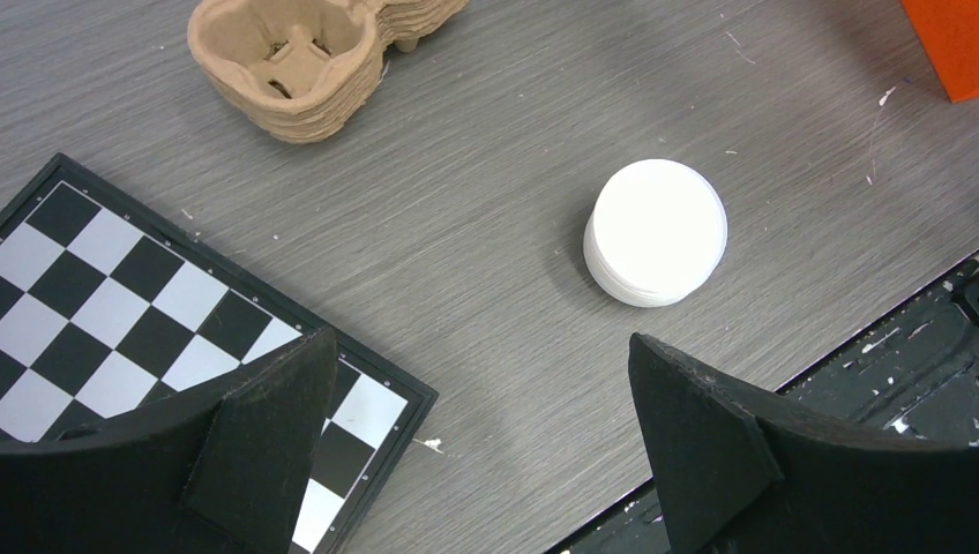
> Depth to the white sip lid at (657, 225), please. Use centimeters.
33.3 cm
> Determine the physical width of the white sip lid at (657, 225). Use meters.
0.089 m
